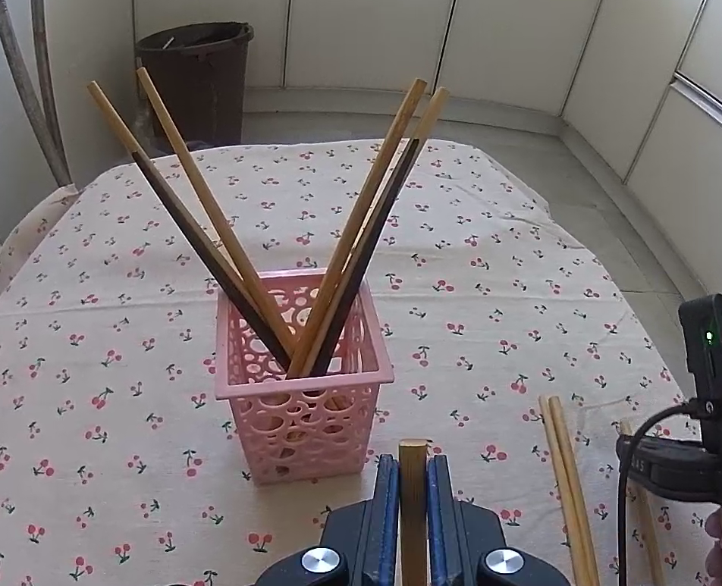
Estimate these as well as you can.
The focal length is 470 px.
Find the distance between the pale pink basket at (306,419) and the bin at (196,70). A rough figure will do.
34 inches
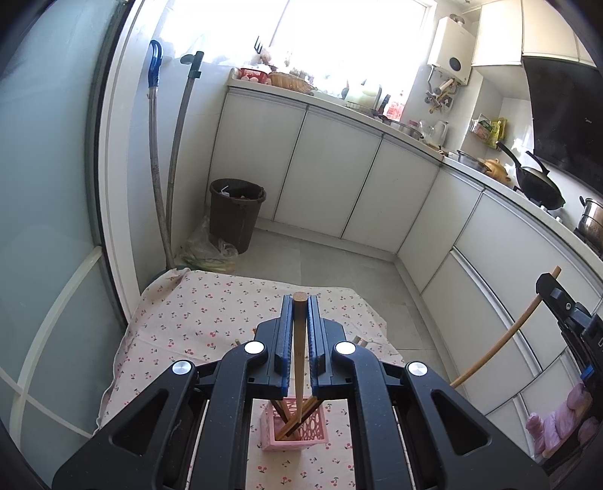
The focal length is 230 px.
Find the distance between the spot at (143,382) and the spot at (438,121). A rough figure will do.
83 inches
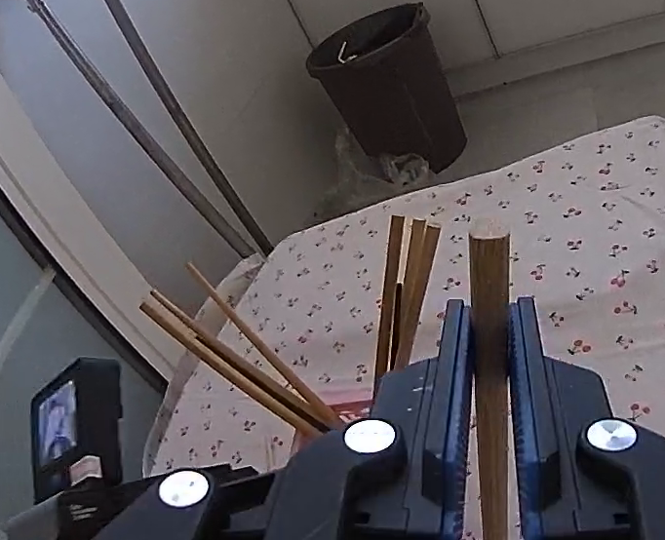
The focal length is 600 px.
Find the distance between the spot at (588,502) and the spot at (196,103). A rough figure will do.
39 inches
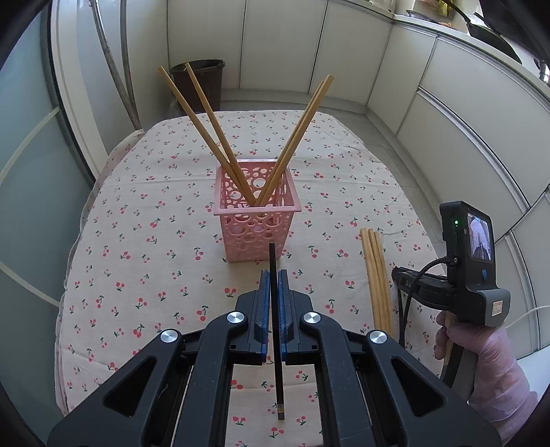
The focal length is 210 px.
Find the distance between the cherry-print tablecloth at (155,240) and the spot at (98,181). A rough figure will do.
9 inches
